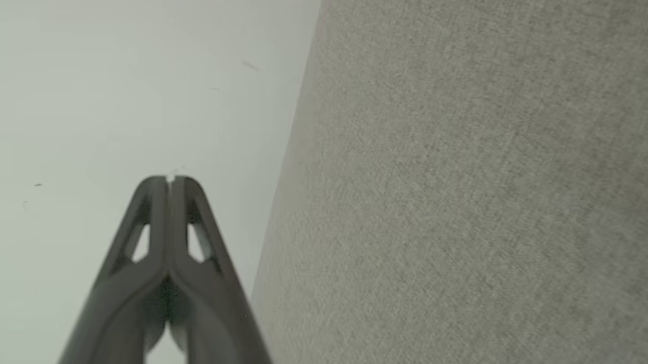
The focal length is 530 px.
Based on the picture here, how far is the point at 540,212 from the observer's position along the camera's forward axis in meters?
0.19

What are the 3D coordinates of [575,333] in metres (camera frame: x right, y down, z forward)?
(0.069, 0.043, 0.175)

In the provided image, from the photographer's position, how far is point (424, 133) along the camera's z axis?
25.0 centimetres

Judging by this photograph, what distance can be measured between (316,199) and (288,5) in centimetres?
29.8

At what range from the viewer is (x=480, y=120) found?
0.22m

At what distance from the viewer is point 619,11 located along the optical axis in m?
0.17

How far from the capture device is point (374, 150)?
29.4 cm

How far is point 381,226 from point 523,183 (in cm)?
9.5

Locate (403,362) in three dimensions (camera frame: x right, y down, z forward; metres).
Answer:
(0.033, 0.079, 0.254)

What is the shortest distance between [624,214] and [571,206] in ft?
0.05

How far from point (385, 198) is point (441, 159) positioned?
0.05 metres

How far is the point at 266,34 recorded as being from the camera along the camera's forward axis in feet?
1.93

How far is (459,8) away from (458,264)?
0.10m

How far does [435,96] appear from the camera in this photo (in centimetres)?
24.4

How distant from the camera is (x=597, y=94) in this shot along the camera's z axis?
174mm

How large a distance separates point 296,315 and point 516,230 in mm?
235

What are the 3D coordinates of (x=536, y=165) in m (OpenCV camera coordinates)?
(0.065, -0.006, 0.192)

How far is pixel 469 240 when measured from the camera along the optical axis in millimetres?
218
